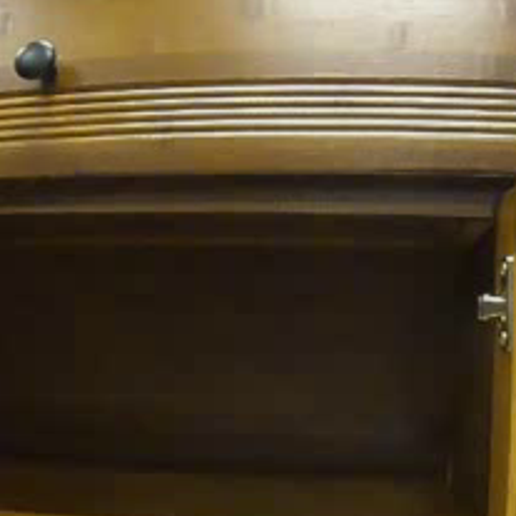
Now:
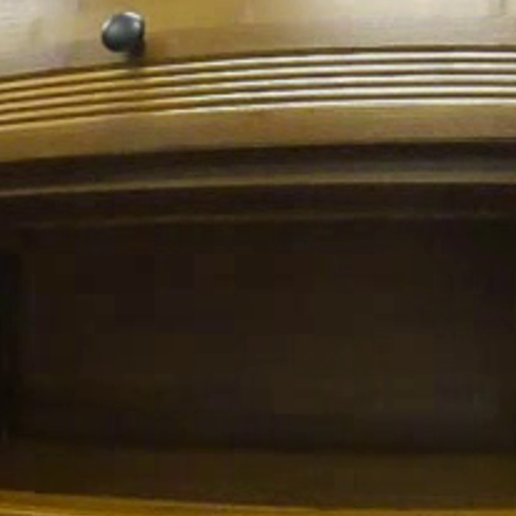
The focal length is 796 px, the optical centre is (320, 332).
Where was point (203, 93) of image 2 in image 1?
[112, 121]
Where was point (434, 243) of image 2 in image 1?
[351, 268]
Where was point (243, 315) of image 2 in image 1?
[161, 335]
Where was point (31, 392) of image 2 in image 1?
out of view
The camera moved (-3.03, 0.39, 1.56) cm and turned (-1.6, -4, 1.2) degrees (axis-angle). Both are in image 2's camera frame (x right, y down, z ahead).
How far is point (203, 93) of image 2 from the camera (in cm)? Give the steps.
Match in image 1: (112, 121)
Lens distortion: too large to triangulate
Estimated depth: about 43.1 cm
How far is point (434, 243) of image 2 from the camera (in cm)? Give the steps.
Match in image 1: (351, 268)
Lens distortion: too large to triangulate
Estimated depth: about 81.8 cm
